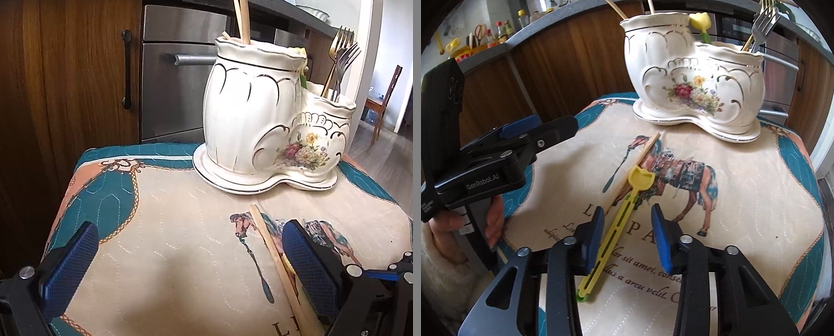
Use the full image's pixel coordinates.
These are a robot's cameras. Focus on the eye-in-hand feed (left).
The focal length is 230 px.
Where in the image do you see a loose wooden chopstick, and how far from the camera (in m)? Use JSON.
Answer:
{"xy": [280, 270], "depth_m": 0.169}

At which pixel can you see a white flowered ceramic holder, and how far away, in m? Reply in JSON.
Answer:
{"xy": [265, 117], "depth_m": 0.179}

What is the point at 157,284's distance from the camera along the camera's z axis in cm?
14.9

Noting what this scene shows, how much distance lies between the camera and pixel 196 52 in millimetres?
450

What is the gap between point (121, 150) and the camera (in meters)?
0.28

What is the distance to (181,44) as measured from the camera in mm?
420

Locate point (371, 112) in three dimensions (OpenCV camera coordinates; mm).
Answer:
(2413, -778, 2612)

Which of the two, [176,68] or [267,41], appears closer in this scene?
[176,68]

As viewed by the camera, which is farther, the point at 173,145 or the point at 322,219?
the point at 173,145

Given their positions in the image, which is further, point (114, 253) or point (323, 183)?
point (323, 183)

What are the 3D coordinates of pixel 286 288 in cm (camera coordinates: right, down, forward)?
(6.4, 9.4, 15.5)

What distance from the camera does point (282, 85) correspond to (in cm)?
17.0

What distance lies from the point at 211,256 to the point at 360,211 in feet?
0.67

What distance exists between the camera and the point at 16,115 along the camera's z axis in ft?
0.94

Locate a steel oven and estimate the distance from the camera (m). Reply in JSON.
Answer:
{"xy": [176, 80], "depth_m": 0.460}

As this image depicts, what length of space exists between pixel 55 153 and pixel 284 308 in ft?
1.44

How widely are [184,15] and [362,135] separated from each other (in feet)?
8.14

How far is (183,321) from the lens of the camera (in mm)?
128

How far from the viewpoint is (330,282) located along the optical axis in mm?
67

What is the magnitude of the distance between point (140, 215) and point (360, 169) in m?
0.35
